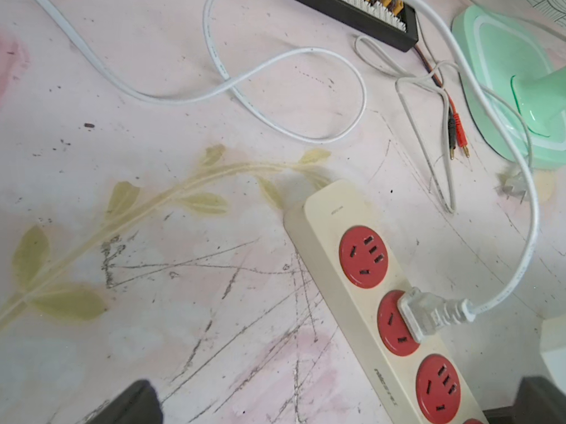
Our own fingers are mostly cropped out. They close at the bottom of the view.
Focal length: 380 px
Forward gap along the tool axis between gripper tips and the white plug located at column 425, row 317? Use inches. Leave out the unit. 4.3
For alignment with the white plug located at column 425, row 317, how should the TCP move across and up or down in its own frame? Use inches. 2.1 right, 3.2 down
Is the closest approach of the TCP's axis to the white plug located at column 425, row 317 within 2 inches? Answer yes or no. no
